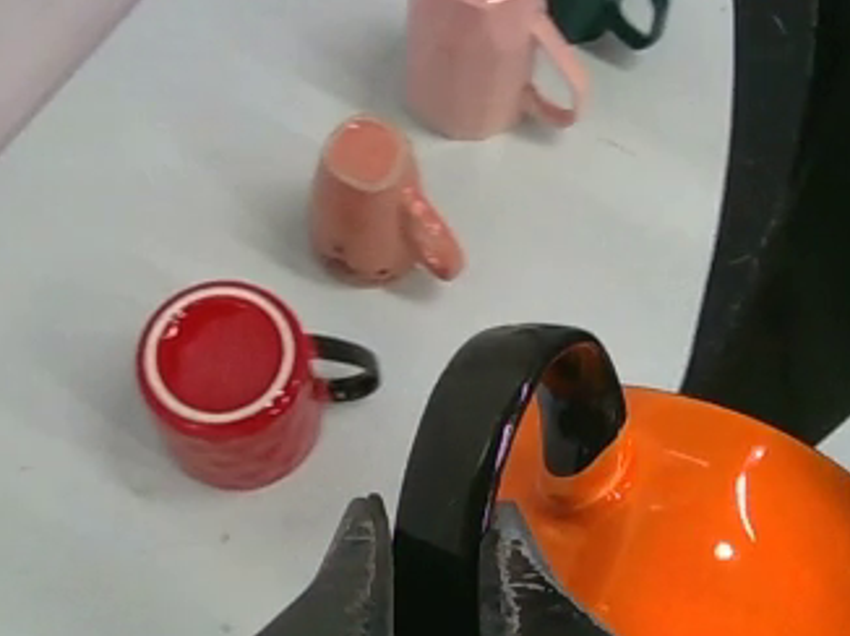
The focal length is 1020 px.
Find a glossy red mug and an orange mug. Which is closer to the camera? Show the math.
Glossy red mug: pixel (235, 394), depth ~ 47.3 cm
Orange mug: pixel (376, 225), depth ~ 54.0 cm
Comparison: 47.3 < 54.0
Closer: glossy red mug
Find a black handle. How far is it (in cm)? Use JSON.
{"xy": [556, 366], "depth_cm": 14.5}
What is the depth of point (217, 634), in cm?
51.3
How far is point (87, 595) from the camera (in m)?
0.516
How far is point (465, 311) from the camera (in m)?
0.588
